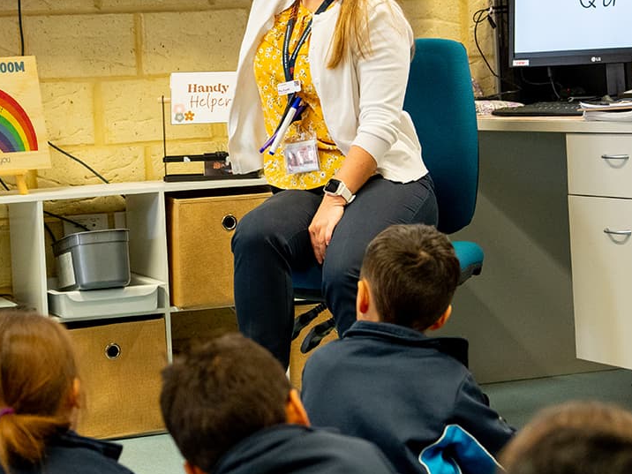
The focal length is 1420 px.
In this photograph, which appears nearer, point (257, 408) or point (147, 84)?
point (257, 408)

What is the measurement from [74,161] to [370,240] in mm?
1409

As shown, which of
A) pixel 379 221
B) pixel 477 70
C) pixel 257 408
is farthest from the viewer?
pixel 477 70

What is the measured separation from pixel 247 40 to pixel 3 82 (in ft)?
2.60

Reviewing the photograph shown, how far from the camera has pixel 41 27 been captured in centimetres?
395

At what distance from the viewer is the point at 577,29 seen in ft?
12.6

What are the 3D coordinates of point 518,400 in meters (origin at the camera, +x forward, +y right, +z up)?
(3.91, 0.55, -0.45)

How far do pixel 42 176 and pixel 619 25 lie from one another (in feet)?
5.35

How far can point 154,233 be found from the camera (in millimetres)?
3743

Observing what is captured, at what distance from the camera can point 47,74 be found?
396 cm

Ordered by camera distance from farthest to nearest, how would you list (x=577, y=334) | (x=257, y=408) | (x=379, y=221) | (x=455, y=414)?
(x=577, y=334)
(x=379, y=221)
(x=455, y=414)
(x=257, y=408)

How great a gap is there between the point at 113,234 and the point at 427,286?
1497 mm

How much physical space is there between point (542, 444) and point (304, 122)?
88.7 inches

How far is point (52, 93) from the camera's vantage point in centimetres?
396

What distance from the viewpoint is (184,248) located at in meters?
3.68

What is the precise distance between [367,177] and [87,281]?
0.91m

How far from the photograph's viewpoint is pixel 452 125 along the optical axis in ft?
10.9

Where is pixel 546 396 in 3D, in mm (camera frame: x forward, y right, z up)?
(3964, 640, -442)

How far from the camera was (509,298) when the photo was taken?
4.13 metres

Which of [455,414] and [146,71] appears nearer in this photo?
[455,414]

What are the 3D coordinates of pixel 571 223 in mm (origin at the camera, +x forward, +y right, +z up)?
(3437, 619, 33)

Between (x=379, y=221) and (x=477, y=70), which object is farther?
(x=477, y=70)

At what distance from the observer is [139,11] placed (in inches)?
159
